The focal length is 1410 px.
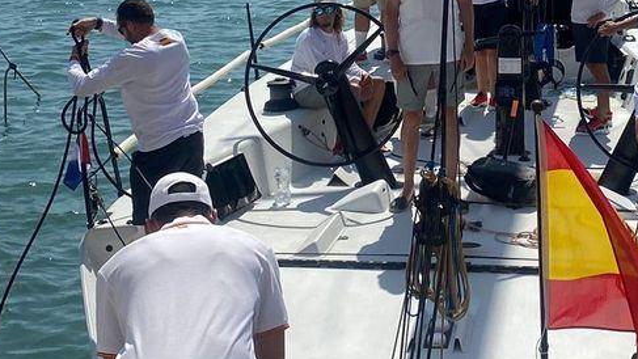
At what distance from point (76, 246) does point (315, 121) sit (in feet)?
7.71

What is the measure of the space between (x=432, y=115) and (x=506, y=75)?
2.13 ft

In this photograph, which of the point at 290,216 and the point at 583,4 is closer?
the point at 290,216

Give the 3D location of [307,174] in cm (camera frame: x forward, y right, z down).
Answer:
(928, -7, -3)

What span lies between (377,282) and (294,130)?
304cm

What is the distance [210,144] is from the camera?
9248 millimetres

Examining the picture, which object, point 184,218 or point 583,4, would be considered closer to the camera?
point 184,218

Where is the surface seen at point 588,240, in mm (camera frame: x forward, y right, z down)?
(5733, 1113, 252)

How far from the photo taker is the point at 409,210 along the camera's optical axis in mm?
7948

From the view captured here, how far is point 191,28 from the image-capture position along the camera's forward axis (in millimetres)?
23757

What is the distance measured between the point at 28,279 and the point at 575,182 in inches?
225

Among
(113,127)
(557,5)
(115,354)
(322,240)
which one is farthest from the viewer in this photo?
(113,127)

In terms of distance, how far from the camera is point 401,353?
601 centimetres

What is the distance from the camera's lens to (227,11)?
25864 mm

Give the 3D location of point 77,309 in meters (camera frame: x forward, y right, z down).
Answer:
(9.76, -1.63, 0.89)

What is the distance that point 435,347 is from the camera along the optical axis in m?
6.15

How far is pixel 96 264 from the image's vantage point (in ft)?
24.7

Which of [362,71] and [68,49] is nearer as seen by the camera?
[362,71]

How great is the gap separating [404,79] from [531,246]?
4.71 feet

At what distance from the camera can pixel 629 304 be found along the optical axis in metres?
5.49

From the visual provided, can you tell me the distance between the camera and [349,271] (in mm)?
7088

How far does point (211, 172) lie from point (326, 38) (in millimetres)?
1632

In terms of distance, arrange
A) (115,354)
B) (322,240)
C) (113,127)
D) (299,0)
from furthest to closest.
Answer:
1. (299,0)
2. (113,127)
3. (322,240)
4. (115,354)
